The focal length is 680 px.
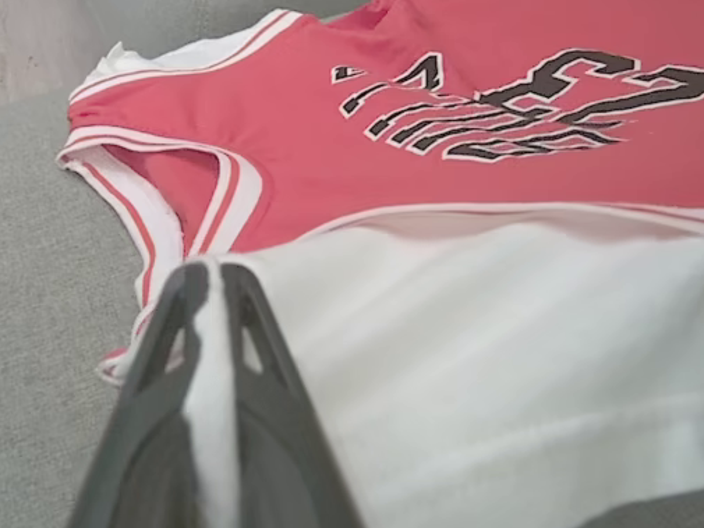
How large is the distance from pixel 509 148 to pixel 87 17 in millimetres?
1176

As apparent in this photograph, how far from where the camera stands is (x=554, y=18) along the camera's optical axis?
1.363 ft

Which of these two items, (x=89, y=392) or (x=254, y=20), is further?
(x=254, y=20)

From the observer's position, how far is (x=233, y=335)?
0.287 feet

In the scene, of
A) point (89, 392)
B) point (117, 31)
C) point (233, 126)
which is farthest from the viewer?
point (117, 31)

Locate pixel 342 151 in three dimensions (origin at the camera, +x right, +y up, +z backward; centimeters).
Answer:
(-0.5, 4.9, -29.7)

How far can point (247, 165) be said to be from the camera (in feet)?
0.944

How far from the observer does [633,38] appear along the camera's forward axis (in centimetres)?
38.7

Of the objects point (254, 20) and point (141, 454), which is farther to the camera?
point (254, 20)

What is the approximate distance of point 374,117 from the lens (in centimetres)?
32.3

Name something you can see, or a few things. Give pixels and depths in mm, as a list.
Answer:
- garment [517, 103]: 336 mm

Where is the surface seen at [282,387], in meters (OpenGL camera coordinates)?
(-0.008, -0.015, -0.082)

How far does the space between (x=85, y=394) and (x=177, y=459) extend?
7.04 inches

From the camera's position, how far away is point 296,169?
11.24 inches

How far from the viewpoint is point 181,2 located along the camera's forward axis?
582 mm

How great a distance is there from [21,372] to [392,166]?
0.539ft

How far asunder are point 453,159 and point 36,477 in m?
0.194

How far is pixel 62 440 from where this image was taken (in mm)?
220
